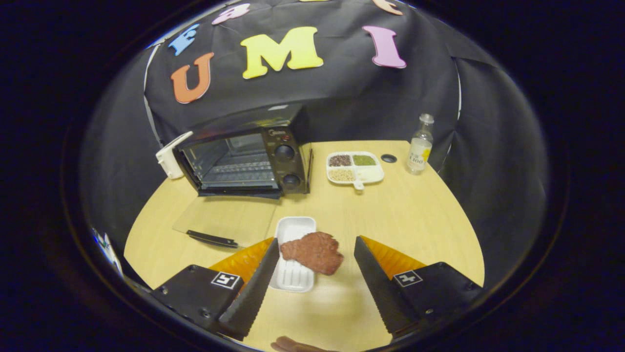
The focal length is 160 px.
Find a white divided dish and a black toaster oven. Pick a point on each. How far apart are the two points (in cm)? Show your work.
White divided dish: pixel (367, 174), depth ≈ 40.9 cm
Black toaster oven: pixel (244, 157), depth ≈ 48.4 cm
Difference across the image ≈ 38.7 cm
Depth difference = 48.4 − 40.9 = 7.5 cm
Straight-line distance = √(difference across the image² + depth difference²) = √(38.7² + 7.5²) = 39.4 cm
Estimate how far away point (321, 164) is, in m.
0.50
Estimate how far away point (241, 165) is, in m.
0.44
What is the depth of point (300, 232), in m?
0.27
